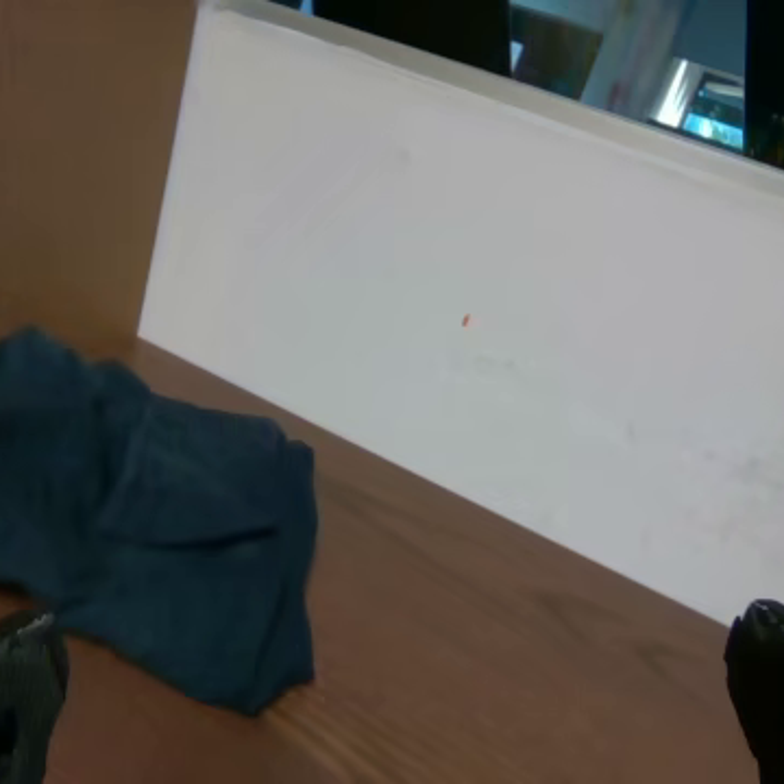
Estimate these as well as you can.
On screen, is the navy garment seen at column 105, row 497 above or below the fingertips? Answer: Above
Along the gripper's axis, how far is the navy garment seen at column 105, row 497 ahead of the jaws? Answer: 31.7 centimetres
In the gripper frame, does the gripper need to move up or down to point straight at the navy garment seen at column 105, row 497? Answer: Down
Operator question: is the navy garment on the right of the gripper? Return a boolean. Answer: False
